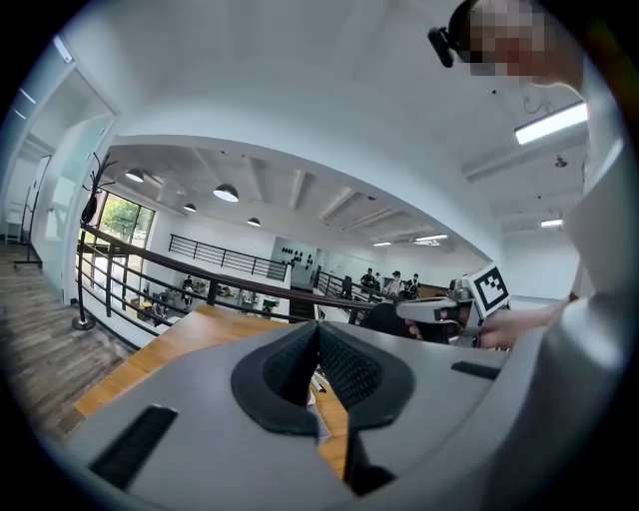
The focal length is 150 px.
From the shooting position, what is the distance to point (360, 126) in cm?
139.3

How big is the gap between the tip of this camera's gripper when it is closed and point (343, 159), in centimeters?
156.2

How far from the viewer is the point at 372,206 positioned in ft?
16.213

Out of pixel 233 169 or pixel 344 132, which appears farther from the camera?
pixel 233 169

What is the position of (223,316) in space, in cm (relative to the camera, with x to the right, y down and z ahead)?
(-65.8, 44.5, 88.6)

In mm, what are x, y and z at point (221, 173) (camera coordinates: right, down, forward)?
(-3275, -2662, 4179)

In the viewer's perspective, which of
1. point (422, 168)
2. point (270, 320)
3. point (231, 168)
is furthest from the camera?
point (231, 168)

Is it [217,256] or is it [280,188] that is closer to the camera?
[280,188]

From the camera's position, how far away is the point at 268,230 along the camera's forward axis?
21.890 ft

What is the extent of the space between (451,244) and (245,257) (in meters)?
8.959

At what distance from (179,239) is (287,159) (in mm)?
7343

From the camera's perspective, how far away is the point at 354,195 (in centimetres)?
449.3

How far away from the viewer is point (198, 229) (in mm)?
5756

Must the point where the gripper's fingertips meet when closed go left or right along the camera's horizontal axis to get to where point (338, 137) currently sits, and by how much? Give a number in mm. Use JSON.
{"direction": "right", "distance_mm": 197}

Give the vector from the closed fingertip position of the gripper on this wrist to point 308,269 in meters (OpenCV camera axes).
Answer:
(-0.598, 0.897, 7.925)

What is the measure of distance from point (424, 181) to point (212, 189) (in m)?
6.759

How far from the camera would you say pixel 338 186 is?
4457 millimetres

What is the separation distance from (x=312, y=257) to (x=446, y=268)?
6.411 meters

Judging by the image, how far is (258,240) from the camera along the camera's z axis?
22.132 feet

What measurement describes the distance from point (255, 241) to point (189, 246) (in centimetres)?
309.6

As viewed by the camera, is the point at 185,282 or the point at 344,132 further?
the point at 185,282

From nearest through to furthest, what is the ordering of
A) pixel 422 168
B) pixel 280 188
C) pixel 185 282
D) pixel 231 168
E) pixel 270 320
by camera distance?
1. pixel 270 320
2. pixel 422 168
3. pixel 231 168
4. pixel 280 188
5. pixel 185 282

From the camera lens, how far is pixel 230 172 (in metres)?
4.159

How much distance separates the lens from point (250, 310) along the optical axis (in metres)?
1.160

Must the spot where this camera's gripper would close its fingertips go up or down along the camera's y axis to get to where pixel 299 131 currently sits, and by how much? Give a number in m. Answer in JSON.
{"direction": "up", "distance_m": 1.219}

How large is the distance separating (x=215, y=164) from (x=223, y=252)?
153.19 inches

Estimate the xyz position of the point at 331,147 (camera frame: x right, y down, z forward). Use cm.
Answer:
(12.7, -102.9, 129.0)
